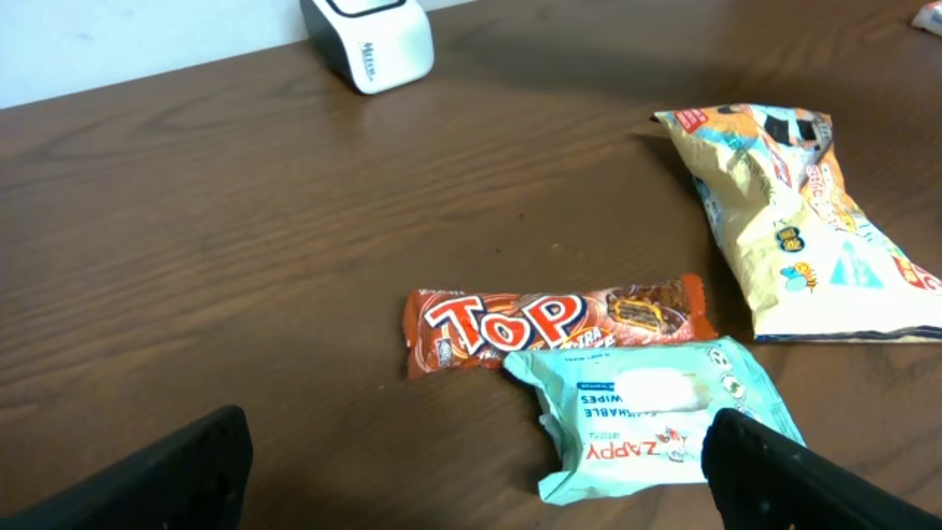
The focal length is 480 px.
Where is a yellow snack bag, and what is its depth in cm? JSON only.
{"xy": [822, 271], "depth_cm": 24.5}
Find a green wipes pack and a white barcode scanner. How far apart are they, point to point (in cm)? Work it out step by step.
Green wipes pack: pixel (633, 399), depth ≈ 21.0 cm
White barcode scanner: pixel (371, 34), depth ≈ 41.2 cm
Gap in the image plane ≈ 30.4 cm
Depth gap = 41.2 - 21.0 = 20.2 cm
Total distance = sqrt(gap in the image plane^2 + depth gap^2) = sqrt(30.4^2 + 20.2^2) = 36.5 cm
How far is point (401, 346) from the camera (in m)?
0.265
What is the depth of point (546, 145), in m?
0.398
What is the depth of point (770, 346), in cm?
27.1
